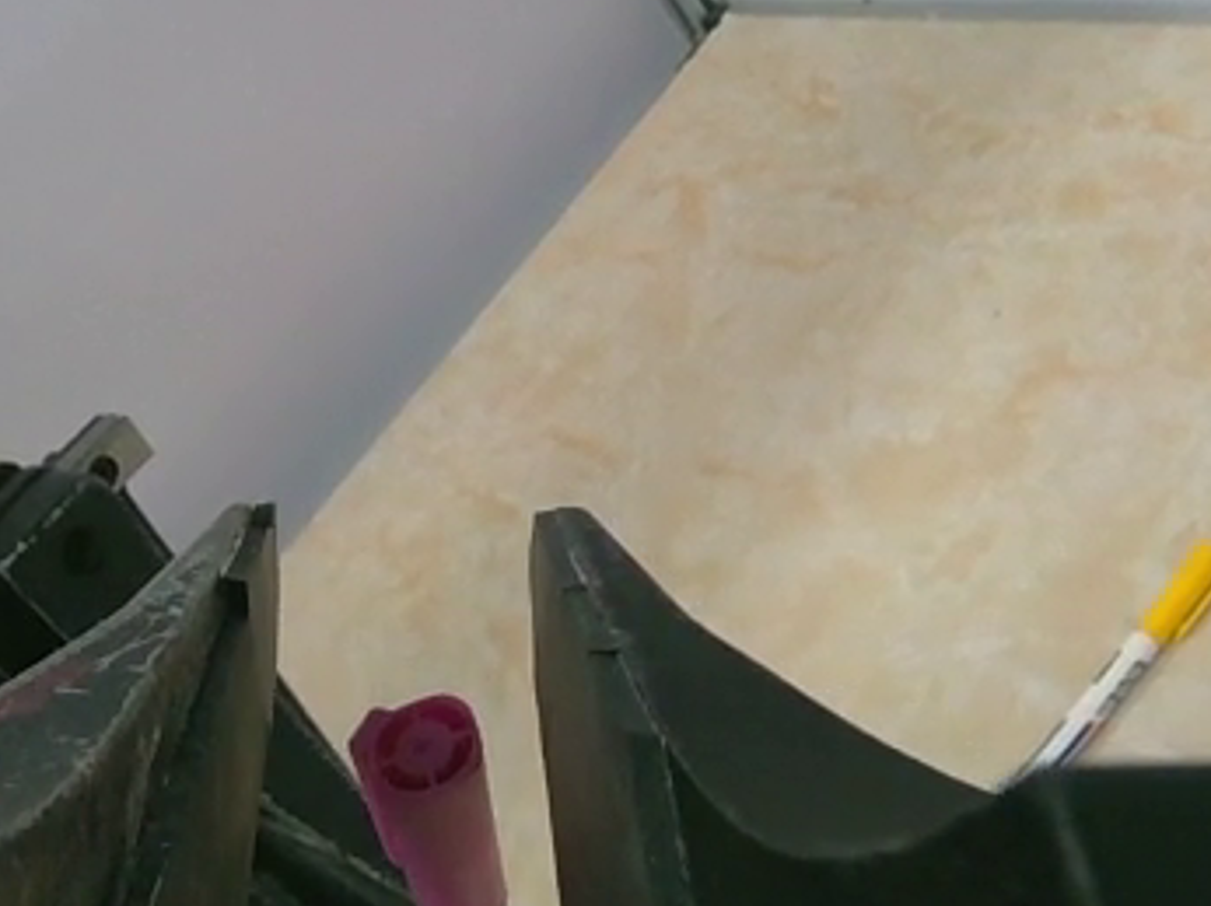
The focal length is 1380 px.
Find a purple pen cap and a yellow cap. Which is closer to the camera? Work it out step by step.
Purple pen cap: pixel (418, 750), depth ≈ 13.9 cm
Yellow cap: pixel (1202, 575), depth ≈ 47.6 cm
Comparison: 13.9 < 47.6
Closer: purple pen cap
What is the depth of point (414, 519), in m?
0.773
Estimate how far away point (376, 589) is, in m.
0.752
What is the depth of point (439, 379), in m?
0.850
